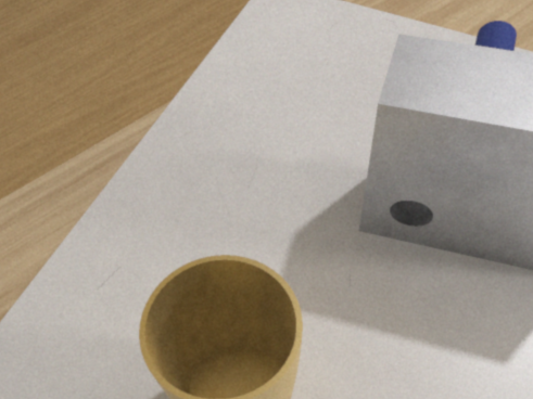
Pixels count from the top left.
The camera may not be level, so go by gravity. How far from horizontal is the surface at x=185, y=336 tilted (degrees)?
86°.
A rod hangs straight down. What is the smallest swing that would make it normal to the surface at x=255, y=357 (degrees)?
0°.
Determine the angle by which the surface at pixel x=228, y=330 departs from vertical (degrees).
5°.
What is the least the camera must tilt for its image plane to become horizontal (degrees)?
36°.
